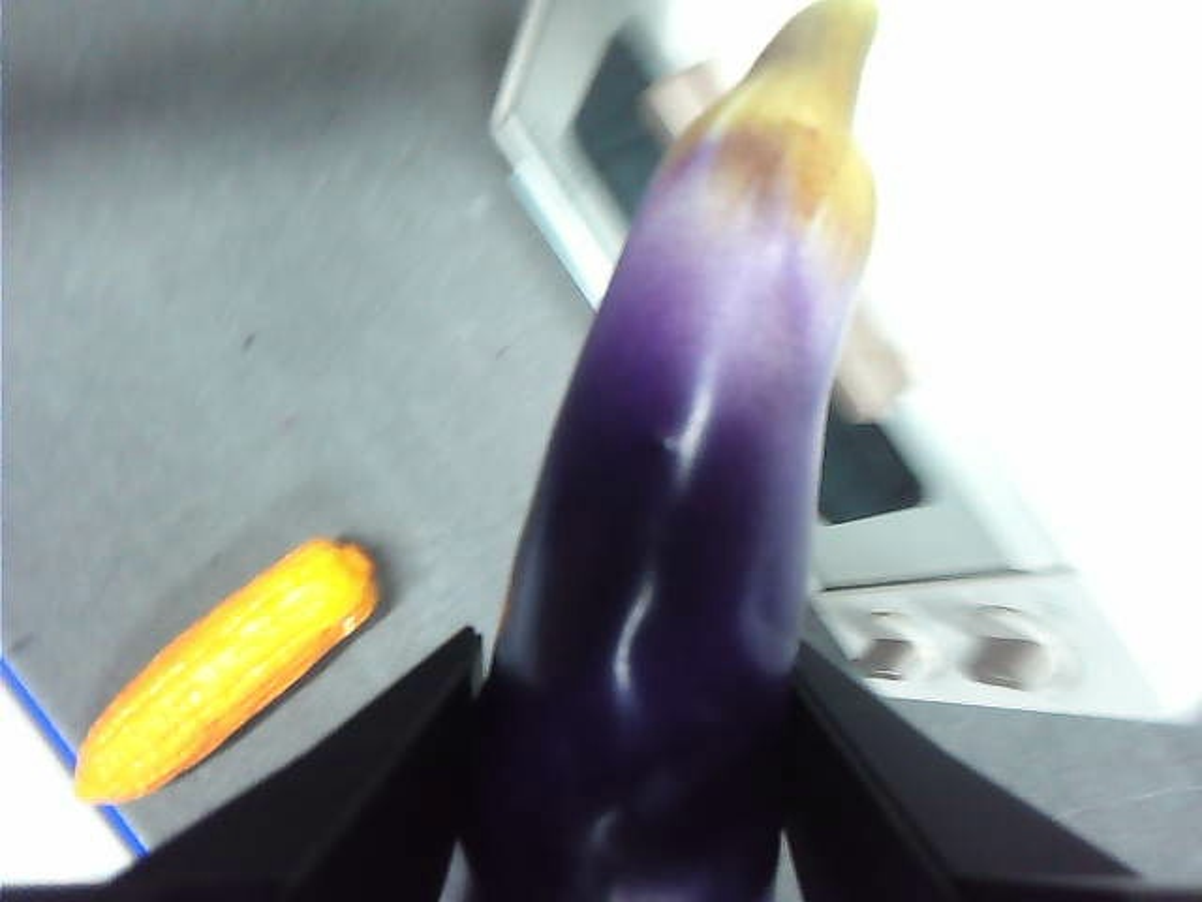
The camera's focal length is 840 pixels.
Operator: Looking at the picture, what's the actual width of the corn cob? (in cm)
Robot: 4.6
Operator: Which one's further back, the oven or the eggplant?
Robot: oven
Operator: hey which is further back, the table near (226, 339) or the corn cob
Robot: table
